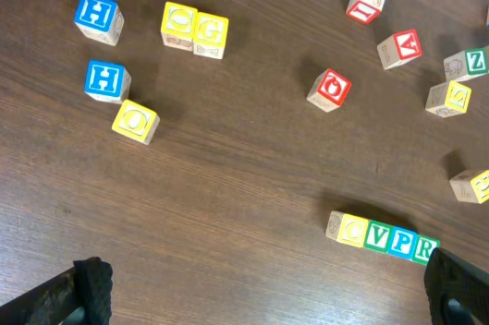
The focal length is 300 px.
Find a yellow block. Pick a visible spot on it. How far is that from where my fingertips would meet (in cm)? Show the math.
Where the fingertips would meet: pixel (255, 273), depth ≈ 9.5 cm
Yellow block: pixel (136, 120), depth ≈ 27.2 cm
Ahead = object depth - fingertip depth = 27.2 - 9.5 = 17.7 cm
Right of the fingertips ≈ -11.0 cm
Down from the fingertips ≈ -7.6 cm
Straight-line distance = √(ahead² + right² + down²) = √(17.7² + (-11.0)² + (-7.6)²) = 22.2 cm
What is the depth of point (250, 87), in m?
0.326
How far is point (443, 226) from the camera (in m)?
0.368
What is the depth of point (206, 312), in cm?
30.7
